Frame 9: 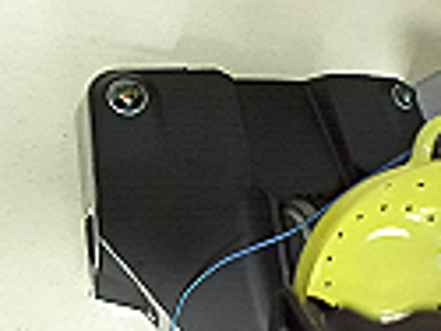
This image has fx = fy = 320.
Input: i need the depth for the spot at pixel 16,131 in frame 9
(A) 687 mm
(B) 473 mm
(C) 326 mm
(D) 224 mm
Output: (A) 687 mm
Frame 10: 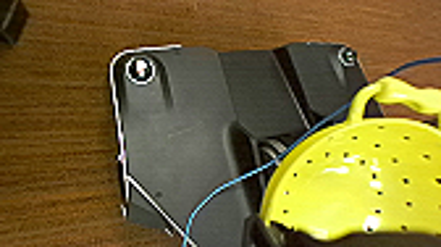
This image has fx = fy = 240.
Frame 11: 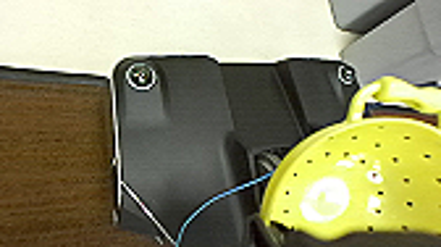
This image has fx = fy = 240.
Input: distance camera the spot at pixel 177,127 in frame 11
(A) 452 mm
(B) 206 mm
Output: (A) 452 mm
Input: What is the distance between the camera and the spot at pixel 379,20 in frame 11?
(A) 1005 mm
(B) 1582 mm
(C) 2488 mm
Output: (A) 1005 mm
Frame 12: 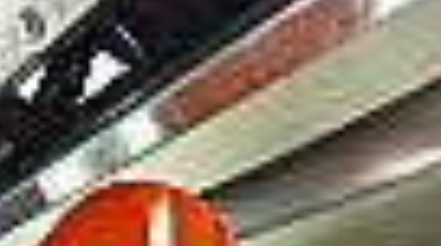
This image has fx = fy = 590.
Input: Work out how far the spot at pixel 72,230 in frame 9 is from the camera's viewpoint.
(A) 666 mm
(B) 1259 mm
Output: (A) 666 mm
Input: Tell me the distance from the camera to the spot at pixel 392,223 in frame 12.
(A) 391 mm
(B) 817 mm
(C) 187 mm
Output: (B) 817 mm
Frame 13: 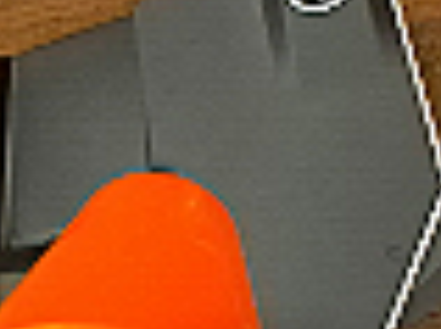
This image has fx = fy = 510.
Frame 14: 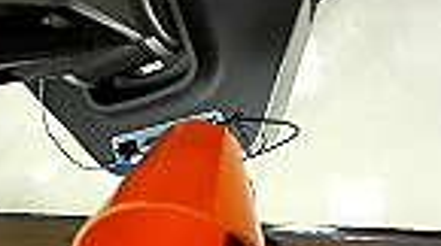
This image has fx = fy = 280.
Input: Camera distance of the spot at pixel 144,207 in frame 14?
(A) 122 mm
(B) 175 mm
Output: (A) 122 mm
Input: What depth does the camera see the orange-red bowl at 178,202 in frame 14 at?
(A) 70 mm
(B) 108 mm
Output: (B) 108 mm
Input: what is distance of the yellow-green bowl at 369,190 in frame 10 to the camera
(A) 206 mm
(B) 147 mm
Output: (B) 147 mm
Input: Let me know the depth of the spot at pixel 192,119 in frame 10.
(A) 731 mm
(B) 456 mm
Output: (B) 456 mm
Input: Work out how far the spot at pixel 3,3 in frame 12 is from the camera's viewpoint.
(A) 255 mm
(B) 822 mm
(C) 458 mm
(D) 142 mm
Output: (A) 255 mm
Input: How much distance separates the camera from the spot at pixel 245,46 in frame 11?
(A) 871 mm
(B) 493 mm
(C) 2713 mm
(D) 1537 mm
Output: (A) 871 mm
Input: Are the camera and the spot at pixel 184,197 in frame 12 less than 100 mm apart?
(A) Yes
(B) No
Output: (B) No
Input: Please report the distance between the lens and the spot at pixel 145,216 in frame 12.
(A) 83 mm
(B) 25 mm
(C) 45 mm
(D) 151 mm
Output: (D) 151 mm
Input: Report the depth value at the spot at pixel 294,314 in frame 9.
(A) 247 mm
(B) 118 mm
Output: (B) 118 mm
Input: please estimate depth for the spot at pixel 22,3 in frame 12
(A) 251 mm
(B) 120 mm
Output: (A) 251 mm
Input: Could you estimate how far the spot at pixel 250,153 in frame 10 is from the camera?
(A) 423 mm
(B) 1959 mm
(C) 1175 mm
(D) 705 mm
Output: (A) 423 mm
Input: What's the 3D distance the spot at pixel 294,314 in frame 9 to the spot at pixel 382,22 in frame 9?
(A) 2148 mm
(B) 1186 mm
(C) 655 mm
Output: (B) 1186 mm
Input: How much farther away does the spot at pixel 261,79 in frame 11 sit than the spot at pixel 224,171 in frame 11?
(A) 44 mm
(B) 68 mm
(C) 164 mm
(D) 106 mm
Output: (C) 164 mm
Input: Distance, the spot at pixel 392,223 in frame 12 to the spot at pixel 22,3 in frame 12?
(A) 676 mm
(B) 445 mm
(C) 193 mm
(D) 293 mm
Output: (A) 676 mm
